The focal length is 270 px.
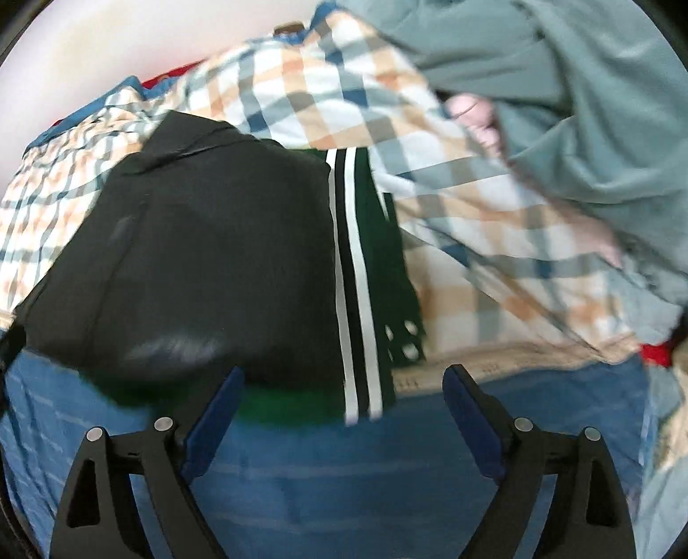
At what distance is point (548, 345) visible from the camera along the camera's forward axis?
0.812 feet

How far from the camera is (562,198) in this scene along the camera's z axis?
26.6 centimetres

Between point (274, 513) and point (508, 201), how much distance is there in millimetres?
404

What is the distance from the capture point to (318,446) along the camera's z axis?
0.656 feet

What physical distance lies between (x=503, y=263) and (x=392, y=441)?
21.0 centimetres

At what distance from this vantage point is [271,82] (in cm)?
30.9

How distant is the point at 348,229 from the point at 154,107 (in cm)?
49.0

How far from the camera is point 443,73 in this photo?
28.9 cm

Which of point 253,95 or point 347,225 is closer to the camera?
point 347,225

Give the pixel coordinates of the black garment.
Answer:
[189, 257]

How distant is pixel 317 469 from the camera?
191 millimetres

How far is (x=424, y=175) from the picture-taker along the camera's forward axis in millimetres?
281

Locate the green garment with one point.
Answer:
(371, 239)

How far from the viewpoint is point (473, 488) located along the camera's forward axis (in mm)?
176

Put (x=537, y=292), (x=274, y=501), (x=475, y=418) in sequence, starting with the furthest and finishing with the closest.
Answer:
1. (x=537, y=292)
2. (x=274, y=501)
3. (x=475, y=418)

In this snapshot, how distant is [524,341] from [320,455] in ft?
0.78

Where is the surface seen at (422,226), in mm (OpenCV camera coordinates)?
(80, -55, 272)

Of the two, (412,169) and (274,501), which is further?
(412,169)

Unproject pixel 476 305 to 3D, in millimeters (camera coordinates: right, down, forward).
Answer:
(132, 24, 252)
